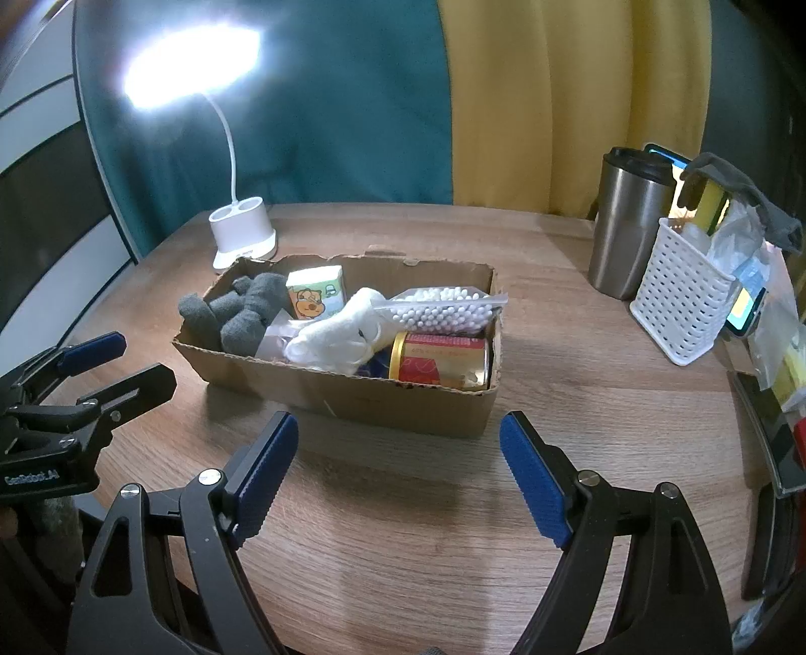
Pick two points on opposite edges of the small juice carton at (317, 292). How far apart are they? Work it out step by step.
Actual size ≈ 4.7 cm
Opposite edges: (289, 297), (343, 289)
Size in the image = √((343 - 289)² + (297 - 289)²) = 55 px
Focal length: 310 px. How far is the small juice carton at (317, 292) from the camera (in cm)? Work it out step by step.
Distance from the camera = focal length · actual size / size in the image = 310 · 4.7 / 55 = 26.5 cm
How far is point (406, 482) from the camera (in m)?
0.193
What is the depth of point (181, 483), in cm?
18.9
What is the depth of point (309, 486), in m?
0.194
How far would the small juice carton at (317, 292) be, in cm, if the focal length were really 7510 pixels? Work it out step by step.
Distance from the camera = focal length · actual size / size in the image = 7510 · 4.7 / 55 = 641.8 cm
